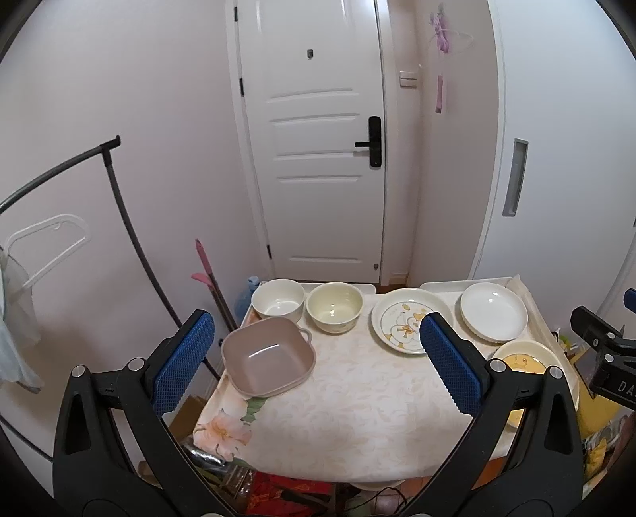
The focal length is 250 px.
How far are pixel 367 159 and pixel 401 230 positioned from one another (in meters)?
0.488

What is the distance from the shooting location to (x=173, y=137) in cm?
74.0

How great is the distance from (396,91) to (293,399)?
1.345 metres

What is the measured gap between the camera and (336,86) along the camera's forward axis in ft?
3.475

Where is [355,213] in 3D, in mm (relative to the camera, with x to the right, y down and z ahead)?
(224, -220, 1430)

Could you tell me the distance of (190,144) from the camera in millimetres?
843

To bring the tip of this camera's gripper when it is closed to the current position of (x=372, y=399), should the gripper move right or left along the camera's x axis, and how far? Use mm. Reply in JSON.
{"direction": "right", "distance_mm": 95}

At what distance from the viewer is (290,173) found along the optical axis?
1353 mm

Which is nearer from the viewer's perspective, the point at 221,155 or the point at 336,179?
the point at 221,155

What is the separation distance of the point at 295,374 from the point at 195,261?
0.731 meters

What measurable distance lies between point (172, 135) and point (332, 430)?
1015 millimetres

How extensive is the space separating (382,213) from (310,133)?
2.034 feet

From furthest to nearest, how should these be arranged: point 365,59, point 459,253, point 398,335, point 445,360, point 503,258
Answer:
point 365,59 → point 459,253 → point 503,258 → point 398,335 → point 445,360

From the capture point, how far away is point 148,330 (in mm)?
653

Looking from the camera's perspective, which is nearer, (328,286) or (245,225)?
(328,286)

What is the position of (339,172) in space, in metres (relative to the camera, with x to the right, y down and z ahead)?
(0.120, -0.434, 1.315)

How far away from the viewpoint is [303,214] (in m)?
1.477

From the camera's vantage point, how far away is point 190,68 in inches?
28.19

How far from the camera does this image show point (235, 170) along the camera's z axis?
1.241 metres

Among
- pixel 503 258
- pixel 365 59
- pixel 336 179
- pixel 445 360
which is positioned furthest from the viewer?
pixel 336 179

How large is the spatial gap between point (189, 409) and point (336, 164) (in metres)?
1.424

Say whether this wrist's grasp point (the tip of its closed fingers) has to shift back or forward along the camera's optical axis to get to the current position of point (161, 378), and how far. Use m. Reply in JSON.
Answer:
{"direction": "back", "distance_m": 0.068}

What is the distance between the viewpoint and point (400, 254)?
5.044 feet

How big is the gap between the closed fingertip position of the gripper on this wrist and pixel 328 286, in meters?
0.431

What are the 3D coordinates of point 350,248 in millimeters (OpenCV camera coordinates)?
(209, -13, 1560)

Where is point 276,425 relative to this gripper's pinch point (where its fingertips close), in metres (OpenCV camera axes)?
(-0.070, 0.258, 0.200)
